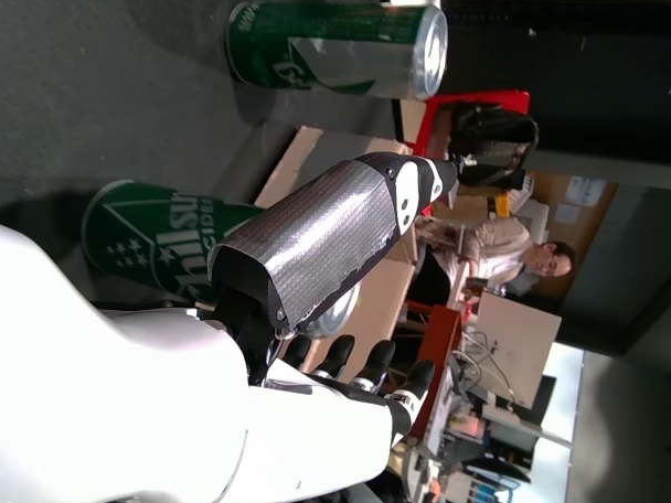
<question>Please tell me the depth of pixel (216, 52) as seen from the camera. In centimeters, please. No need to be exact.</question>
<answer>27 centimeters</answer>
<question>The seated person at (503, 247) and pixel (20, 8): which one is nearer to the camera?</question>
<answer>pixel (20, 8)</answer>
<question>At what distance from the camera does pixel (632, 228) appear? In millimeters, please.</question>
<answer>3471 millimeters</answer>
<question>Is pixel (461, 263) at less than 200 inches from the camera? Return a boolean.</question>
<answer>true</answer>
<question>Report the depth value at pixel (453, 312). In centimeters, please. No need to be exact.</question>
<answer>141 centimeters</answer>
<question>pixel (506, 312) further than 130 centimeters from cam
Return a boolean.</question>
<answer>true</answer>
